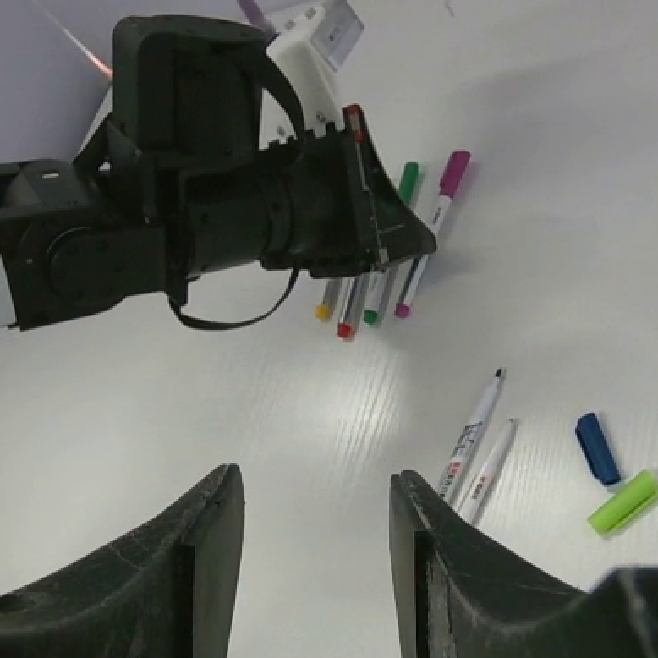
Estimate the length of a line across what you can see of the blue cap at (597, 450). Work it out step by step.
True size ~ 4.3 cm
Opposite edges: (583, 416), (612, 486)
Size in the image = sqrt((612 - 583)**2 + (486 - 416)**2) = 76 px
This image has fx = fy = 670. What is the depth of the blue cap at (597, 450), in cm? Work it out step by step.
Distance = focal length * true size / size in the image = 670 * 4.3 / 76 = 37.9 cm
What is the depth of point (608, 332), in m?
0.404
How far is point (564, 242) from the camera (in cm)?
44.3
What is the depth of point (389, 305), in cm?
49.4
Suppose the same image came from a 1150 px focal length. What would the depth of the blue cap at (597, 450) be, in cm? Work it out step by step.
Distance = focal length * true size / size in the image = 1150 * 4.3 / 76 = 65.1 cm
